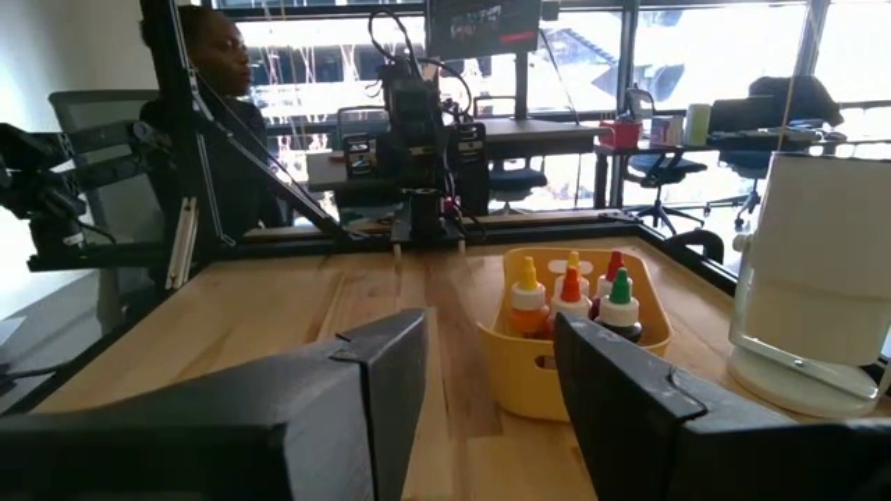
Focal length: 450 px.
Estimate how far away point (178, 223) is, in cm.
66.7
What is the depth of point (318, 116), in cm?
275.7
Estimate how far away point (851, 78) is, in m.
3.031
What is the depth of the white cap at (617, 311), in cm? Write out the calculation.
Real span ≈ 2.7 cm
Opposite edges: (599, 311), (638, 313)
Span in the image = √((638 − 599)² + (313 − 311)²) = 39 px
Depth = focal length × real span ÷ span in the image = 450 × 2.7 ÷ 39 = 31.2 cm
